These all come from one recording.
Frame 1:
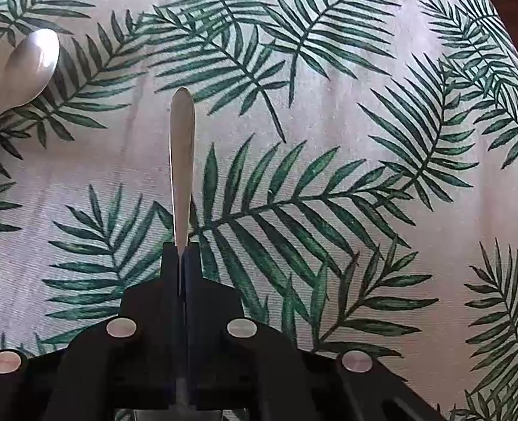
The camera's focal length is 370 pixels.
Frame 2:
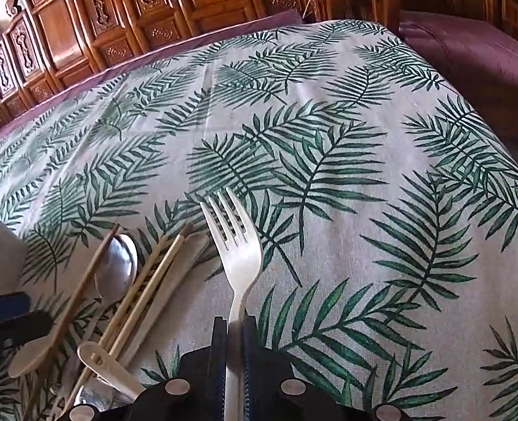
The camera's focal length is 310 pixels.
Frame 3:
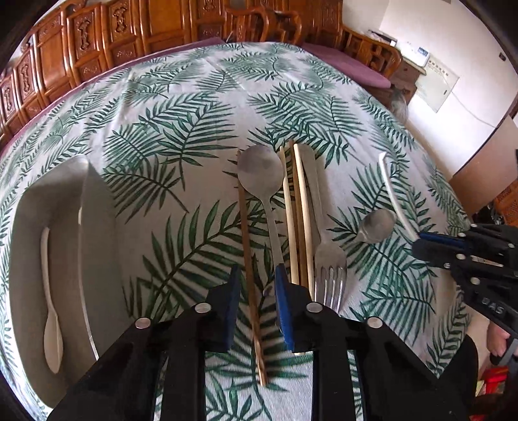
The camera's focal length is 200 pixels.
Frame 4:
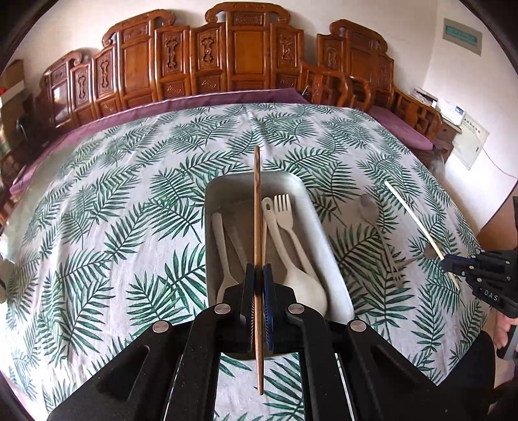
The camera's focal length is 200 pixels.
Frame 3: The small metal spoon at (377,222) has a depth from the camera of 15.8 cm.
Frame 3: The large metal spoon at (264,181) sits 17.5 cm from the camera.
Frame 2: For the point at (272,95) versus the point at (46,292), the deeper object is the point at (272,95).
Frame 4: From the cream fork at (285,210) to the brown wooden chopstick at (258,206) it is 11.8 cm.
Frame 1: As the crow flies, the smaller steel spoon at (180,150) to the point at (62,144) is 7.3 cm.
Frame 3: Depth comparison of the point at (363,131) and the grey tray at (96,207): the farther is the point at (363,131).
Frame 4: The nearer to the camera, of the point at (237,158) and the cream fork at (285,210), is the cream fork at (285,210).
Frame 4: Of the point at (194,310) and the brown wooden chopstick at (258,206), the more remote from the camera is the point at (194,310).
